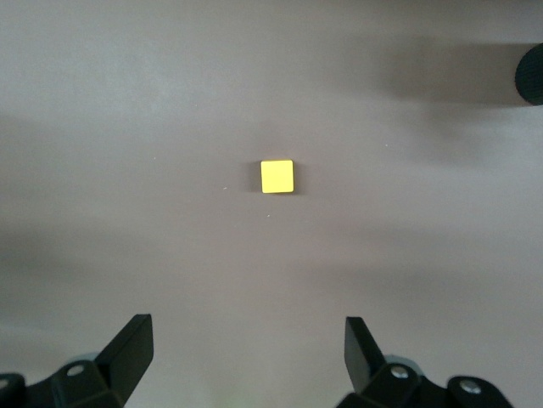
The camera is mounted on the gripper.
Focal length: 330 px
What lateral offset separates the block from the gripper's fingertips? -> About 1.9 centimeters to the right, I think.
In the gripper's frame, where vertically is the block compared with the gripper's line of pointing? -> Moving 6.2 centimeters up aligns it.
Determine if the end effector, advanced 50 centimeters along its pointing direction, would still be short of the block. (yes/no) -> no
